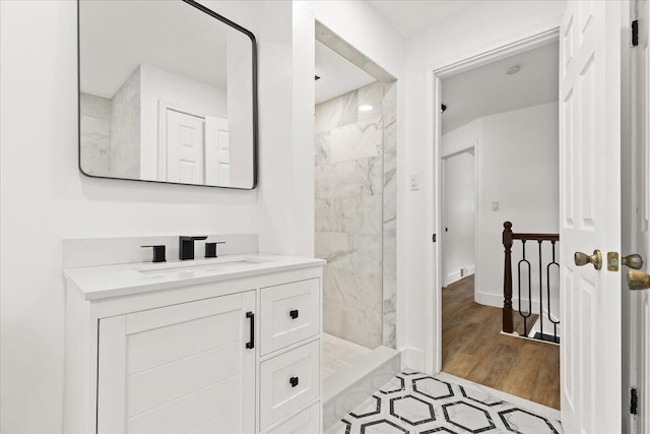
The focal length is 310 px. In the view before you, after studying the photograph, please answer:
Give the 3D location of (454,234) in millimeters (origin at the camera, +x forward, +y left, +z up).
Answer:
(5805, -2411, -321)

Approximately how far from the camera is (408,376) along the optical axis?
2.21m

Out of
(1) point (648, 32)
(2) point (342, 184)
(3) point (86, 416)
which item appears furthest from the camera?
(2) point (342, 184)

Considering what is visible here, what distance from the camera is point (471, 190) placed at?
21.5 feet

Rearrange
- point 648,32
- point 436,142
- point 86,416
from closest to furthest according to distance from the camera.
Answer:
point 86,416
point 648,32
point 436,142

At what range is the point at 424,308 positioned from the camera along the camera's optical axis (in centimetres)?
228

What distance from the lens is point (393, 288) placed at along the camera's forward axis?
238 cm

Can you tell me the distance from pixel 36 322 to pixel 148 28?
1.22 meters

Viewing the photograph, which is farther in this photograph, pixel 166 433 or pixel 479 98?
pixel 479 98

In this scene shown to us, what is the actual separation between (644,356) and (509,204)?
11.2 feet

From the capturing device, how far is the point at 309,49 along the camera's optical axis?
165cm

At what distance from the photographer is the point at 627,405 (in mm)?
1168

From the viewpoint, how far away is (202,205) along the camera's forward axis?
1.51 meters

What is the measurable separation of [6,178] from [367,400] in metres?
2.01

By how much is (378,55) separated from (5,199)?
6.88 feet

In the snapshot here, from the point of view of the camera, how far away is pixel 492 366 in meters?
2.33

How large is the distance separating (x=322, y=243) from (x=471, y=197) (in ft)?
15.3

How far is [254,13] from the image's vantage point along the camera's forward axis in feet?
5.64

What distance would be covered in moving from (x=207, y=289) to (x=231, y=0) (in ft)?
4.89

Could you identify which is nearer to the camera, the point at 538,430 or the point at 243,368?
the point at 243,368

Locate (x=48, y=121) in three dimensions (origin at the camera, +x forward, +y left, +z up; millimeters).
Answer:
(1089, 967, 333)

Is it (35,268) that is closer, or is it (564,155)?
(35,268)

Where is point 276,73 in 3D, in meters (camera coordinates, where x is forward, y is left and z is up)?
(1.62, 0.25, 0.74)
